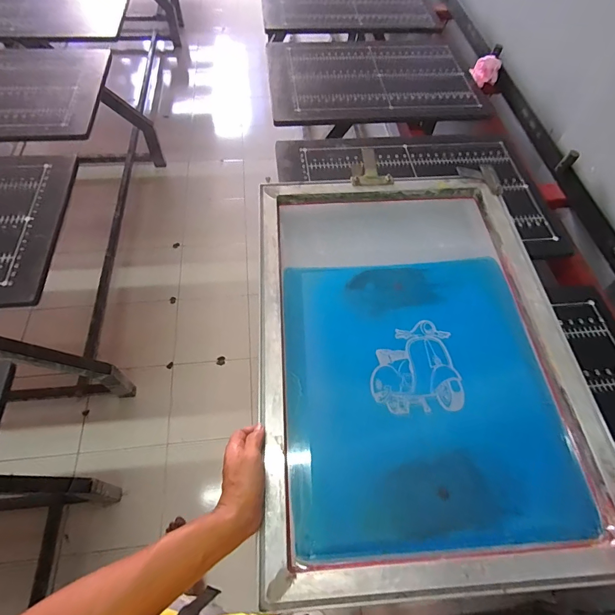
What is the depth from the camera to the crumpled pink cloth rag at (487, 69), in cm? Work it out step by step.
Edge pixels: (482, 56), (482, 87)
Physical size parallel to the image plane ≈ 9.0 cm
Apparent size = 87 - 56 = 31 px
Focal length ≈ 380 px
Distance = focal length * physical size / apparent size = 380 * 9.0 / 31 = 110.3 cm
